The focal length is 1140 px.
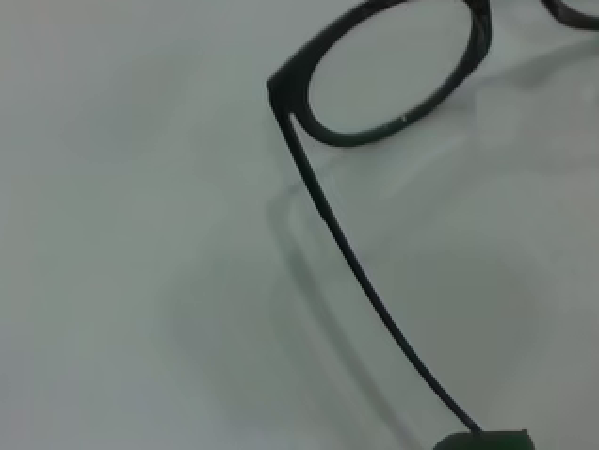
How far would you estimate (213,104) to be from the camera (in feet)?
1.272

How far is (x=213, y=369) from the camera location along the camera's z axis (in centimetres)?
33.6

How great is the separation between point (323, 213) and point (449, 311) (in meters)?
0.051

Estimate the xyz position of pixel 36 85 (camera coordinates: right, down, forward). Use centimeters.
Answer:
(-9.5, -5.0, 41.6)

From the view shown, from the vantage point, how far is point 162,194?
1.228ft

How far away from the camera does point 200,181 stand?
37.3 cm

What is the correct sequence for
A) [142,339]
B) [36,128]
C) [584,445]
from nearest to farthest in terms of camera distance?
[584,445] < [142,339] < [36,128]

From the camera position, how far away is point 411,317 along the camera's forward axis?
326 mm

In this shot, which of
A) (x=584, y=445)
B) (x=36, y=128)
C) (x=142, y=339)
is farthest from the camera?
(x=36, y=128)

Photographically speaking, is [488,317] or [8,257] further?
[8,257]

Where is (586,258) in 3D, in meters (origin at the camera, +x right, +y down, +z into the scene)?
(0.078, 0.010, 0.319)

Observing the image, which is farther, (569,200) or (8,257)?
(8,257)

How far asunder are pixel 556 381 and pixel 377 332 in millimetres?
51

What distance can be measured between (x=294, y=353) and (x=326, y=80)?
3.84 inches

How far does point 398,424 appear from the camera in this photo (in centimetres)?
31.0

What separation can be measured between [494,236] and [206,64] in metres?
0.124

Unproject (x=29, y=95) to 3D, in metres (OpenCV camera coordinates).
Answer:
(-0.098, -0.047, 0.415)

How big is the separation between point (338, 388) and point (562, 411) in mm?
61

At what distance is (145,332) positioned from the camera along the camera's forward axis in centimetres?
34.9

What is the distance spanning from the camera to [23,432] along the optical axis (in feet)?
1.127

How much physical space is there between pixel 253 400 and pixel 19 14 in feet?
0.638

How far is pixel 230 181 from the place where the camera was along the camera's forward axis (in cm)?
36.9

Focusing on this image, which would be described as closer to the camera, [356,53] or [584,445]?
[584,445]
